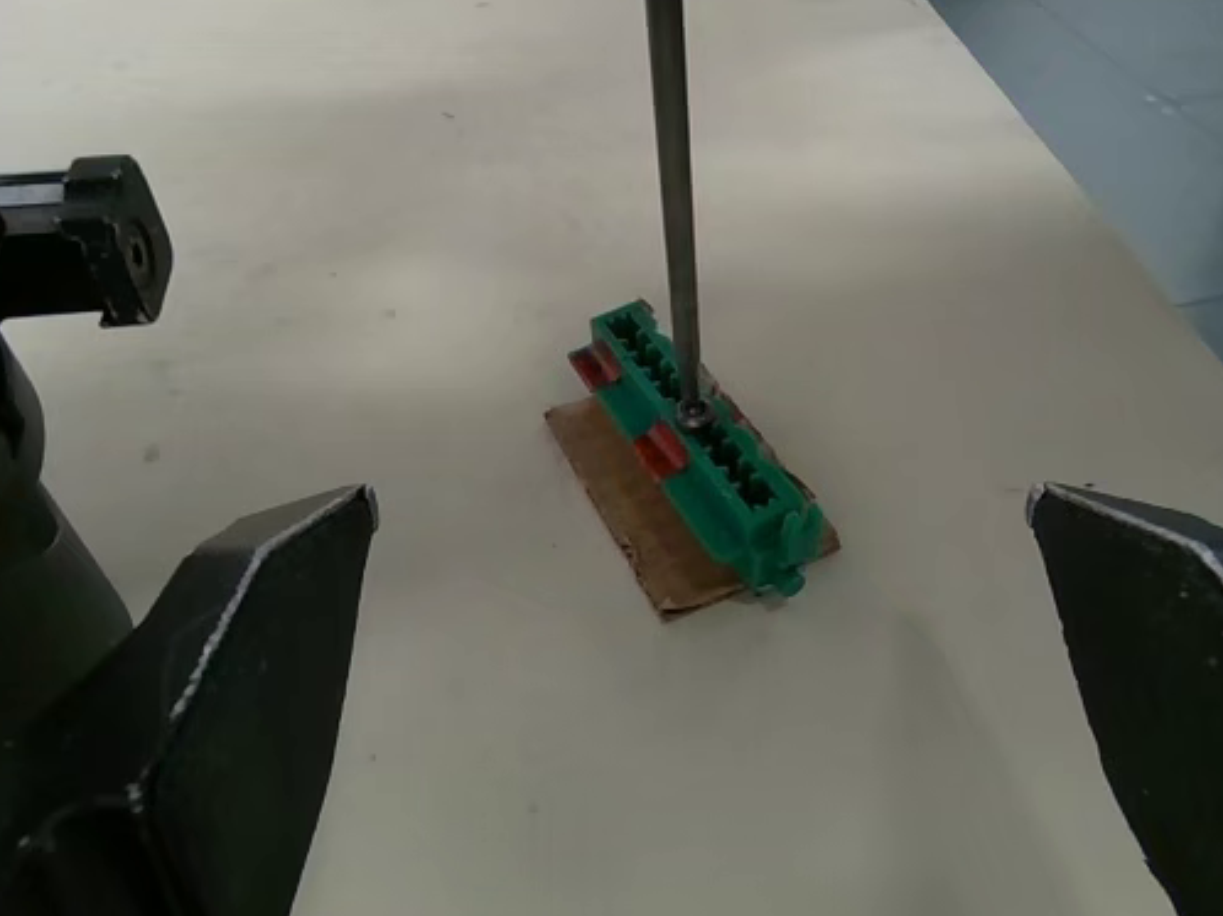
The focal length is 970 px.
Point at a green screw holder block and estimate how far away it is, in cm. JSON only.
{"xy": [725, 485], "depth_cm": 12.1}
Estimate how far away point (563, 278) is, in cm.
17.3
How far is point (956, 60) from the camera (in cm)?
22.7
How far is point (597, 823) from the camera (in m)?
0.109
